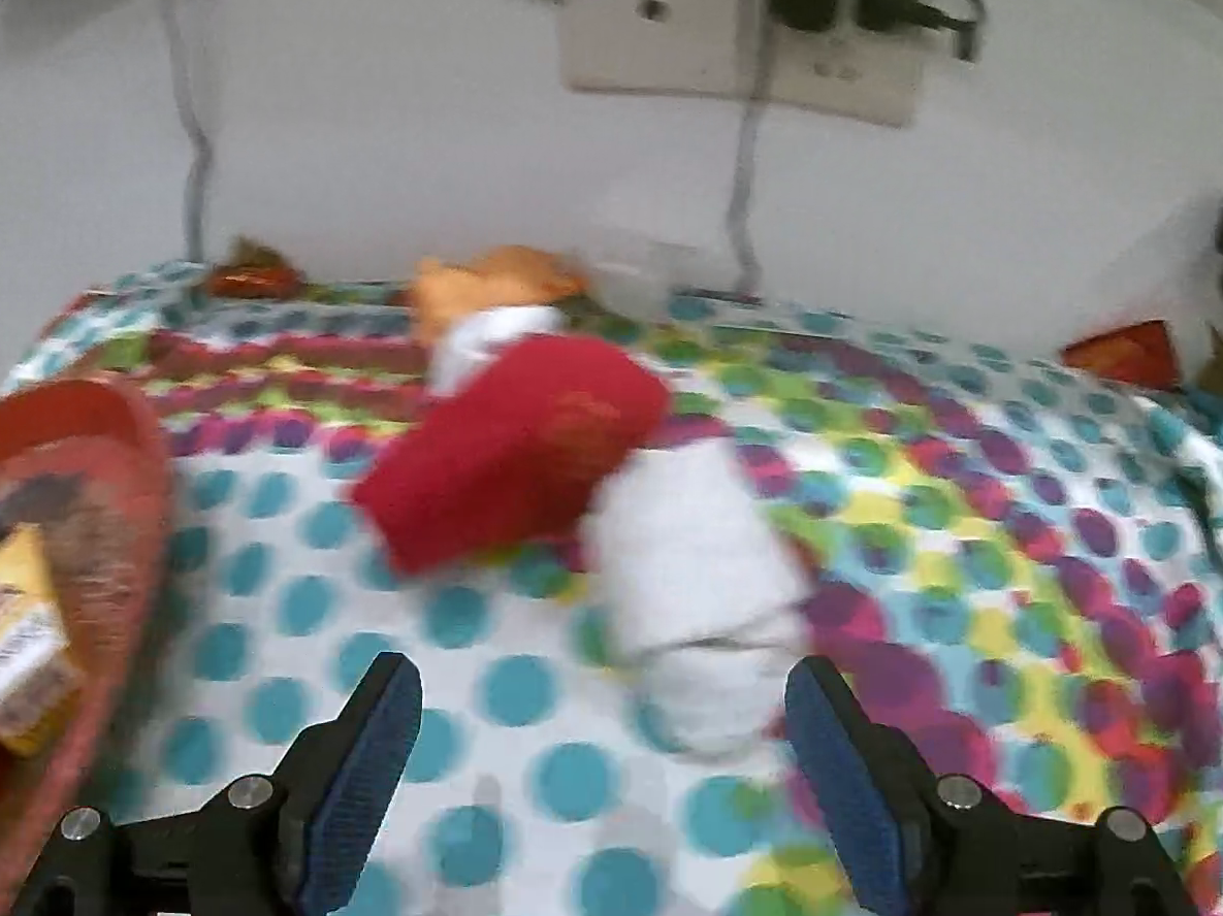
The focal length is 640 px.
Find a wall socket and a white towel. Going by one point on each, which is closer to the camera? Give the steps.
Wall socket: at (681, 24), depth ~ 23.1 cm
White towel: at (698, 588), depth ~ 15.4 cm
Comparison: 15.4 < 23.1
Closer: white towel
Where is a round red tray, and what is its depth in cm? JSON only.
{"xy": [96, 429], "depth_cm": 26.5}
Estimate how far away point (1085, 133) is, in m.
0.21
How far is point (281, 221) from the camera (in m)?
0.35
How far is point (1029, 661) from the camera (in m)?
0.18
